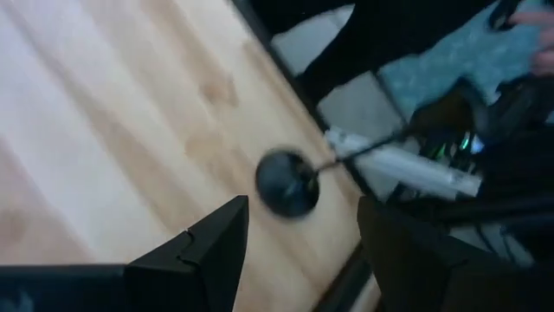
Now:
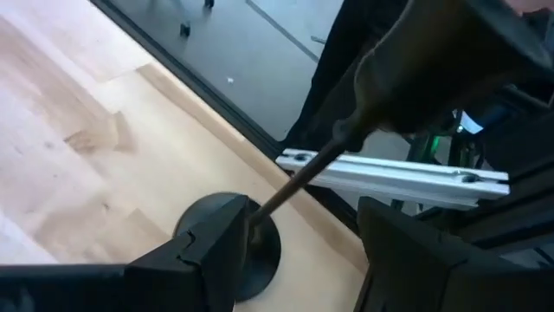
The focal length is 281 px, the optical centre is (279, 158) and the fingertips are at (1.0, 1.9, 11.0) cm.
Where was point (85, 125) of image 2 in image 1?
[210, 80]
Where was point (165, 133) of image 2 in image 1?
[256, 98]
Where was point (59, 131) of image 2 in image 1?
[196, 82]
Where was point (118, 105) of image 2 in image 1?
[229, 70]
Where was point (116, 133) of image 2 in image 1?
[227, 91]
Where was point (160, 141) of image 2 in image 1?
[252, 102]
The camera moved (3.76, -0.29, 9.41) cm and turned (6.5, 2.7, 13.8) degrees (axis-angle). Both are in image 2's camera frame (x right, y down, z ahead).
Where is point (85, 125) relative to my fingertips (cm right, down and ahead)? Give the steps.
Match in image 1: (210, 80)
Lens distortion: small
With the camera's turn undone = (210, 80) rotated by (-6.5, -2.7, -13.8) degrees = (185, 132)
Parallax in x = 185 - 85 = 100 px
Pixels from centre = 185 - 279 = -94 px
Depth = (focal length * move right - pixels from centre * move ahead) / parallax = (281 * 3.76 - (-94) * 9.41) / 100 = (1056.56 - (-884.54)) / 100 = 1941.1 / 100 = 19.4 cm
Right of the camera ~ -13.6 cm
Down from the camera ~ -2.3 cm
Offset = (right, down, depth) - fingertips = (-13.6, -2.3, 19.4) - (1.0, 1.9, 11.0) = (-14.6, -4.2, 8.4) cm
Between the fingers? no
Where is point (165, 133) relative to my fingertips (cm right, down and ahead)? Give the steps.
Match in image 1: (256, 98)
Lens distortion: small
With the camera's turn undone = (256, 98) rotated by (-6.5, -2.7, -13.8) degrees = (233, 139)
Parallax in x = 233 - 165 = 68 px
Pixels from centre = 233 - 279 = -46 px
Depth = (focal length * move right - pixels from centre * move ahead) / parallax = (281 * 3.76 - (-46) * 9.41) / 68 = (1056.56 - (-432.86)) / 68 = 1489.42 / 68 = 21.9 cm
Right of the camera = (x - centre x) * depth / focal length = (165 - 279) * 21.9 / 281 = -8.9 cm
Down from the camera = (y - centre y) * depth / focal length = (133 - 158) * 21.9 / 281 = -1.9 cm
Offset = (right, down, depth) - fingertips = (-8.9, -1.9, 21.9) - (1.0, 1.9, 11.0) = (-9.9, -3.8, 10.9) cm
Between the fingers? no
